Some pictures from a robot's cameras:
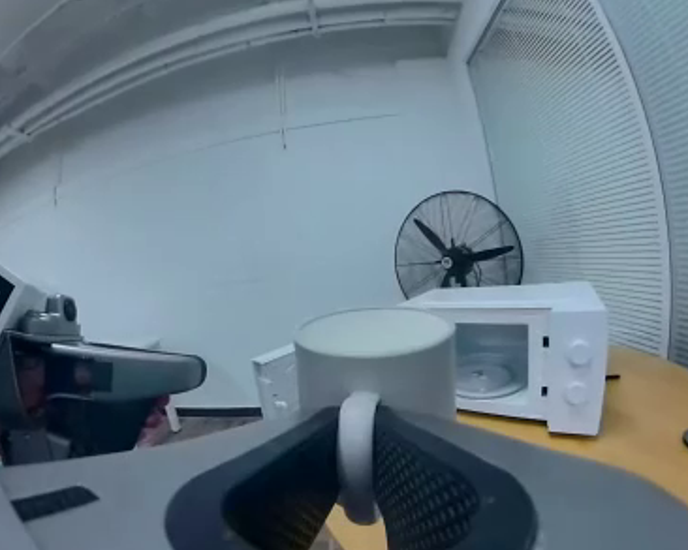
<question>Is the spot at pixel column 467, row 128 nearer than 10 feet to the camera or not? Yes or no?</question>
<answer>yes</answer>
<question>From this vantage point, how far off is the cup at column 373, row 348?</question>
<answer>approx. 0.4 feet</answer>
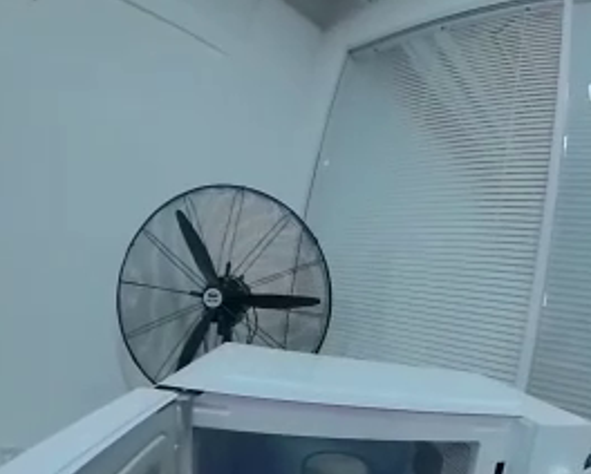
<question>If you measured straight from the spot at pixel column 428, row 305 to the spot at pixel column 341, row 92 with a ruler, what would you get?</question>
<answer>approx. 4.1 feet</answer>
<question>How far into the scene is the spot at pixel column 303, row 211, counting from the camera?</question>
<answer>approx. 5.6 feet</answer>
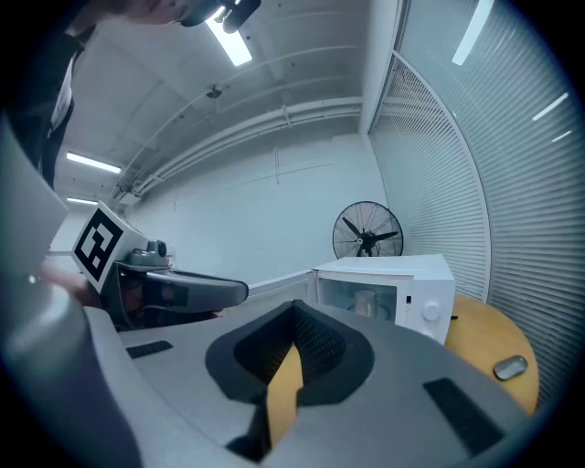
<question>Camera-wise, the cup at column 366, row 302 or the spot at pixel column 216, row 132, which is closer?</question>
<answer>the cup at column 366, row 302</answer>
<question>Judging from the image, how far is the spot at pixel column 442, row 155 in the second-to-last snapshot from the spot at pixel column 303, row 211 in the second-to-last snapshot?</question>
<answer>approx. 2.5 feet</answer>
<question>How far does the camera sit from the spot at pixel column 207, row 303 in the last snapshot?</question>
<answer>approx. 0.4 feet</answer>
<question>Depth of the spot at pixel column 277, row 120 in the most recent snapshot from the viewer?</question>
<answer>approx. 5.2 feet</answer>
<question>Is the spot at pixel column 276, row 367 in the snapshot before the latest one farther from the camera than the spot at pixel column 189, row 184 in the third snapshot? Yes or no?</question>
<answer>no</answer>
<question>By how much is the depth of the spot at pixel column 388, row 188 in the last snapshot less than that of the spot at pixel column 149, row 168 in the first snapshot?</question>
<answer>2.3 feet</answer>
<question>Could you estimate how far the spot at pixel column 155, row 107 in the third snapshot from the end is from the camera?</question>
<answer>approx. 6.6 feet</answer>
